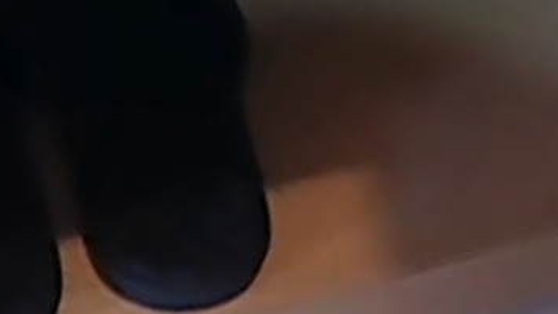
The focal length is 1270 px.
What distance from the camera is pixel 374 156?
0.72 metres

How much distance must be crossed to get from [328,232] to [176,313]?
0.316 feet

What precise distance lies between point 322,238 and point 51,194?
0.14 metres

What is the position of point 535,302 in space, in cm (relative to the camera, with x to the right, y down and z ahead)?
(14.5, 8.2, 74.3)

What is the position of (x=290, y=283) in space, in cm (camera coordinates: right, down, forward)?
(0.6, 6.3, 64.4)

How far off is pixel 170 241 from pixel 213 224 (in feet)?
0.07

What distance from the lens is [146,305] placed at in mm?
604

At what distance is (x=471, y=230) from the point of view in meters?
0.68

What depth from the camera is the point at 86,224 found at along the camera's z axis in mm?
609

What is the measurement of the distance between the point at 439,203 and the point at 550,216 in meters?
0.06

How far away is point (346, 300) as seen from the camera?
2.175 ft

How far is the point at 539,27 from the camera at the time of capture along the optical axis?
785 millimetres

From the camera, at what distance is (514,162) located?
2.325 ft

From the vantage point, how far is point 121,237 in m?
0.61

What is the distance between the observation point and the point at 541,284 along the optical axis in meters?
0.73

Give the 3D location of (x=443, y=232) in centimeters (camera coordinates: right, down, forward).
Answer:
(8.6, 3.9, 67.9)
